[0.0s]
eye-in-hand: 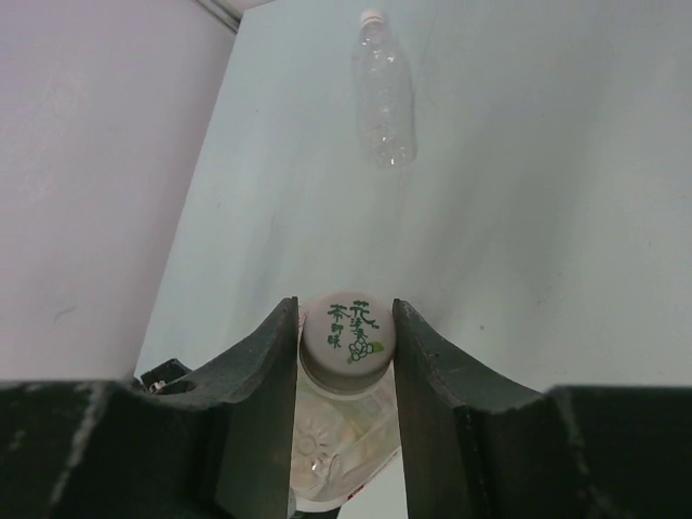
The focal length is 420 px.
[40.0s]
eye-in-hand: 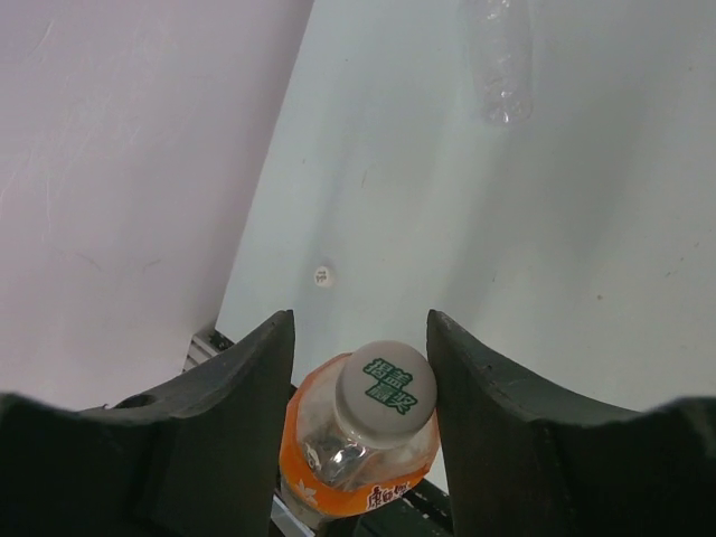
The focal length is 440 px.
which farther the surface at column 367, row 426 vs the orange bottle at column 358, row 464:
the orange bottle at column 358, row 464
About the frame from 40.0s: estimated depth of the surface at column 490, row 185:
49.0 cm
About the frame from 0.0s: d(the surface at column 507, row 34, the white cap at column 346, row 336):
45.9 cm
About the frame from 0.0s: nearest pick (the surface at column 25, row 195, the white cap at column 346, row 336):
the white cap at column 346, row 336
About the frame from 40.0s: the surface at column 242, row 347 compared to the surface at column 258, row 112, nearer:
the surface at column 242, row 347
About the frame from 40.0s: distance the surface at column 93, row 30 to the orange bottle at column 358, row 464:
69.9 cm
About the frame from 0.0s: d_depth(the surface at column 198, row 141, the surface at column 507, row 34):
36.6 cm
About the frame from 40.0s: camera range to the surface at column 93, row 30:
59.4 cm
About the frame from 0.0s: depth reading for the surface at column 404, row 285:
46.5 cm
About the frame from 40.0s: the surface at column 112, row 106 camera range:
63.6 cm
